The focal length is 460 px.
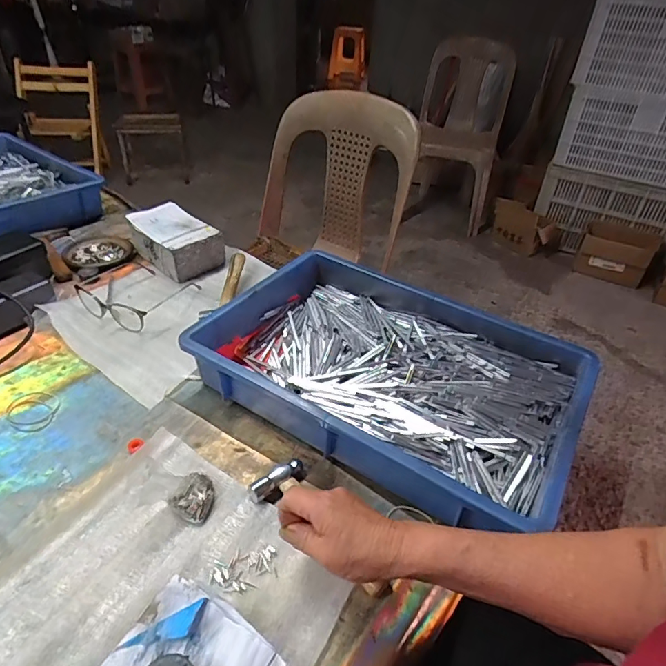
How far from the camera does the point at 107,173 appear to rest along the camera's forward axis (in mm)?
2235

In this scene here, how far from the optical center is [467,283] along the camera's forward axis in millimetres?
1707

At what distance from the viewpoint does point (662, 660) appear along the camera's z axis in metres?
0.230

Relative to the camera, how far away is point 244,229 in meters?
2.028

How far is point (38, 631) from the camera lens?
350mm

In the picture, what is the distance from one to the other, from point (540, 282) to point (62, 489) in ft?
5.303

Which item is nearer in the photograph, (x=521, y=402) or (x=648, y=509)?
(x=521, y=402)

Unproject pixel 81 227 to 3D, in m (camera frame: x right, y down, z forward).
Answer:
(-0.468, -0.195, 0.856)

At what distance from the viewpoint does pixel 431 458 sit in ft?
1.552

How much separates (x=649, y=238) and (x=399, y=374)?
144.9cm

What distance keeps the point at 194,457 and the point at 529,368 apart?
40.8 cm

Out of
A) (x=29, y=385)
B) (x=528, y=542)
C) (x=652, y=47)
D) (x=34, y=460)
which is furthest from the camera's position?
(x=652, y=47)

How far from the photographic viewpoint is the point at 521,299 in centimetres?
161.9

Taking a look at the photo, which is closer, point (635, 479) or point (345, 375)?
point (345, 375)

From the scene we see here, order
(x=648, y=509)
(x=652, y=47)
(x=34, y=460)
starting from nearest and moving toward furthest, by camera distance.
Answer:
1. (x=34, y=460)
2. (x=648, y=509)
3. (x=652, y=47)

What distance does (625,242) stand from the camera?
63.31 inches

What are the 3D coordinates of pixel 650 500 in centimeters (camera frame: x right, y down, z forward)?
(71.4, 37.8, 103.6)

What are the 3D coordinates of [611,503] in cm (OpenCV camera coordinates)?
(63.1, 38.6, 104.1)

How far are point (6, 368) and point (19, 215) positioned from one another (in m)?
0.335

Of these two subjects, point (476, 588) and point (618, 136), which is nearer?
point (476, 588)

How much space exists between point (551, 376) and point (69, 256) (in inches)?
29.68

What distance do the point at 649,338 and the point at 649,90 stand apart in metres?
0.733

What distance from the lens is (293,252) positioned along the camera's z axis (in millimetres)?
1111
